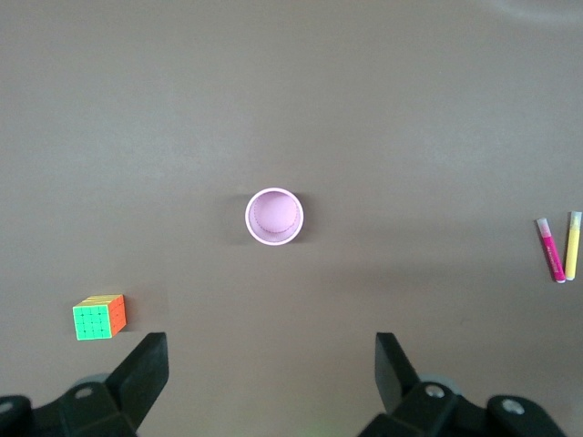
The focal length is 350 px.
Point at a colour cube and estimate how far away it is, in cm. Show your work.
Position in the image: (100, 316)
Edges: (97, 296), (101, 338)
Size in pixels = sqrt((101 - 97)**2 + (338 - 296)**2) = 42 px
Physical size ~ 7.3 cm
Distance from the camera = focal length * physical size / size in pixels = 350 * 7.3 / 42 = 60.8 cm
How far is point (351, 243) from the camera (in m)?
0.66
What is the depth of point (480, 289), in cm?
67.4
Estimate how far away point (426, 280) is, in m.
0.67
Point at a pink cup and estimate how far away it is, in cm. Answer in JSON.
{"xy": [274, 213], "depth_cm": 63.8}
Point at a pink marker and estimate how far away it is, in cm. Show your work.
Position in the image: (551, 252)
Edges: (540, 218), (561, 282)
Size in pixels = sqrt((561 - 540)**2 + (282 - 218)**2) = 67 px
Physical size ~ 13.0 cm
Distance from the camera = focal length * physical size / size in pixels = 350 * 13.0 / 67 = 67.9 cm
